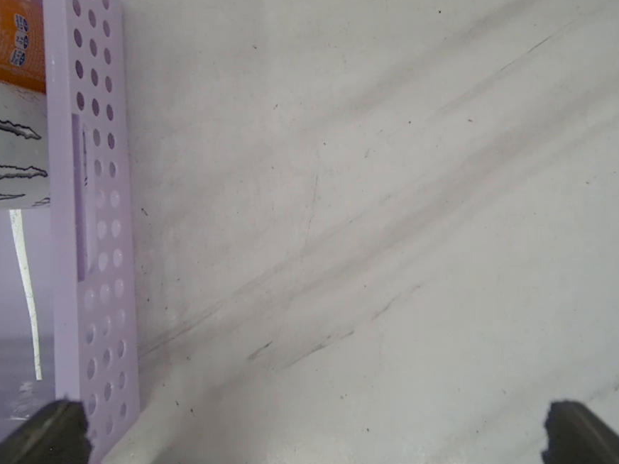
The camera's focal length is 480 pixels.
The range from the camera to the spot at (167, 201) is 28.1 centimeters.
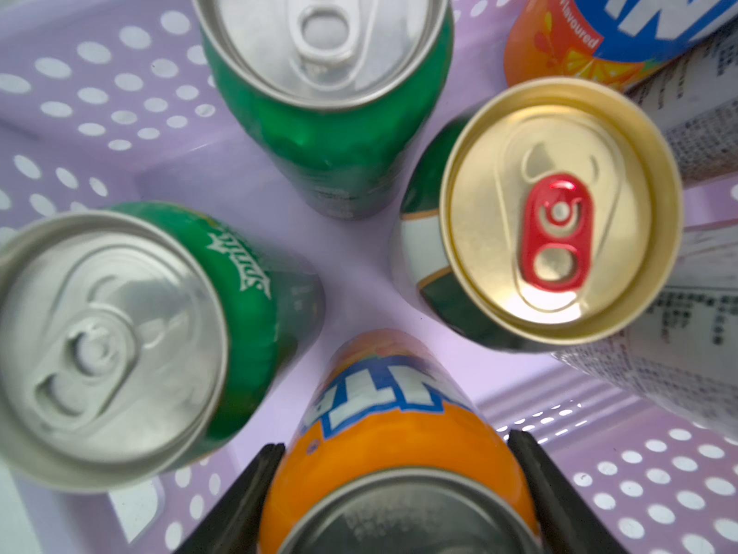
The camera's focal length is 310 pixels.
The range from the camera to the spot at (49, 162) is 12.9 centimeters.
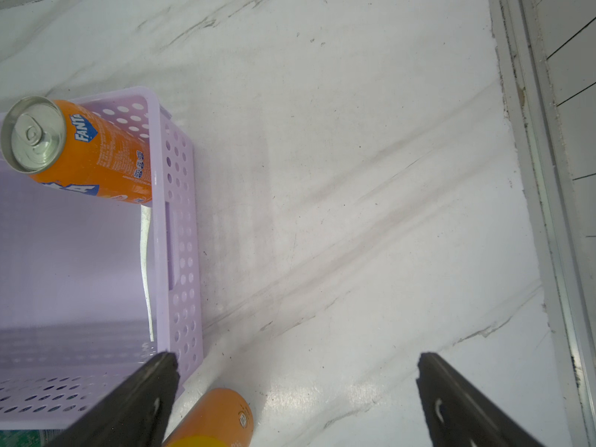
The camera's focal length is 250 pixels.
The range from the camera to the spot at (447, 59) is 26.7 centimeters.
